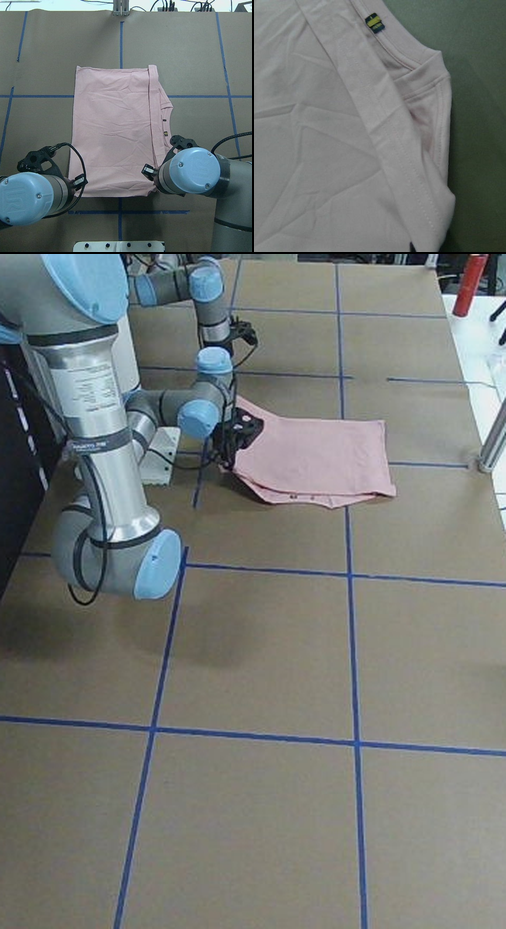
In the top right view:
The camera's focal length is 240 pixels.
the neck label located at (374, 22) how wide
1.3 cm.
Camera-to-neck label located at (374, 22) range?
21.3 cm.
